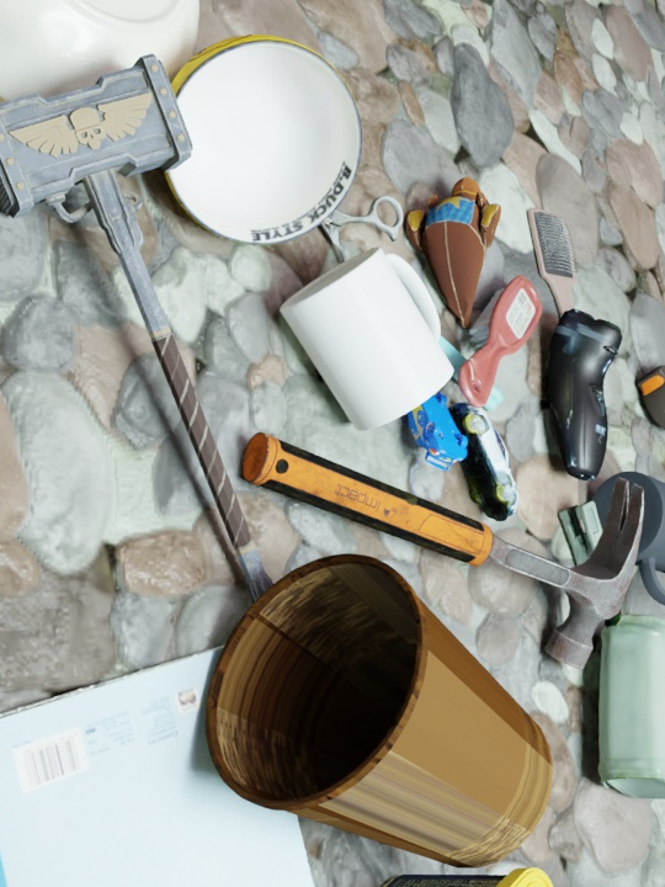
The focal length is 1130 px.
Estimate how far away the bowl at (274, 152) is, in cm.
66.8
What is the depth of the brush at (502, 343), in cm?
82.9
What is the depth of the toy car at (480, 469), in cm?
79.4
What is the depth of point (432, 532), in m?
0.719
